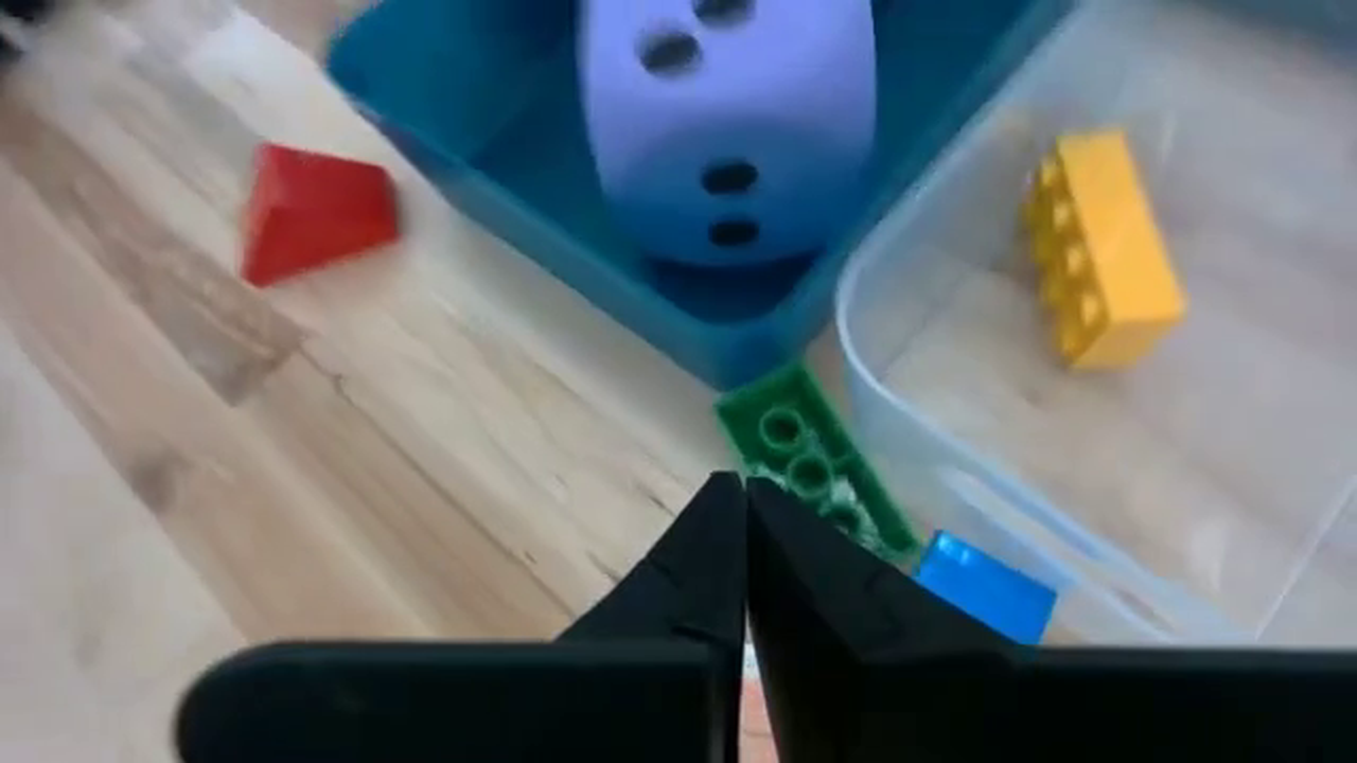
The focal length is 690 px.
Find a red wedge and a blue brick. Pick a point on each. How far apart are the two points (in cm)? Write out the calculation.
Red wedge: pixel (321, 213), depth ≈ 25.6 cm
Blue brick: pixel (987, 583), depth ≈ 16.9 cm
Difference in the image plane ≈ 23.8 cm
Depth difference = 25.6 - 16.9 = 8.7 cm
Total distance = √(difference in the image plane² + depth difference²) = √(23.8² + 8.7²) = 25.3 cm
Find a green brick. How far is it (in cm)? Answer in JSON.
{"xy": [817, 454], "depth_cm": 19.8}
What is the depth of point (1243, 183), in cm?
23.3
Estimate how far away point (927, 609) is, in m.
0.07
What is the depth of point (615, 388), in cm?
24.0
